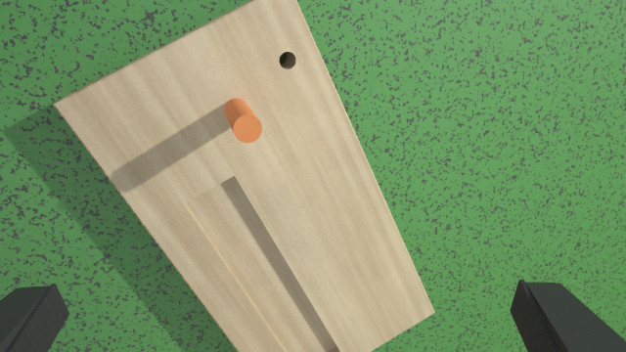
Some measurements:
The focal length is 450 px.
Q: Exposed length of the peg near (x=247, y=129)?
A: 25 millimetres
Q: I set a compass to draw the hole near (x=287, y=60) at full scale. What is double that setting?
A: 5 millimetres
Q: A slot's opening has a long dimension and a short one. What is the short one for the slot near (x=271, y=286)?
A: 18 millimetres
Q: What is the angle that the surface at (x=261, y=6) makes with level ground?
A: 0 deg
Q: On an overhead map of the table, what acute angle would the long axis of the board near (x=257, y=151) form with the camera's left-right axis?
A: 64 deg
